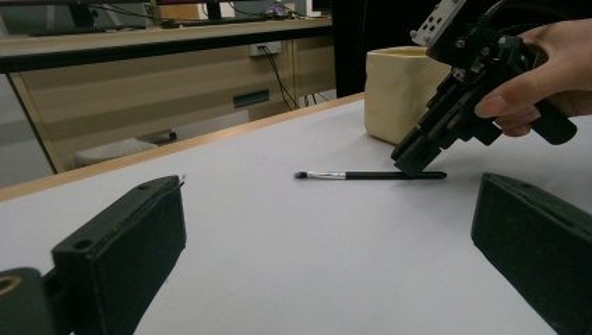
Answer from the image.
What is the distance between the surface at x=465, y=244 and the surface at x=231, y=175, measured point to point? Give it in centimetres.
23.7cm
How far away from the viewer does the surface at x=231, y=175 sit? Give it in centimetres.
Approximately 34.3cm.
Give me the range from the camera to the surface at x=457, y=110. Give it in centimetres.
It's roughly 25.6cm from the lens.
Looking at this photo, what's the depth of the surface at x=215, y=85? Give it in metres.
Approximately 1.470m.
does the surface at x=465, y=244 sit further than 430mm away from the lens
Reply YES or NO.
NO
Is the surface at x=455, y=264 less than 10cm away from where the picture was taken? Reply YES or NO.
NO
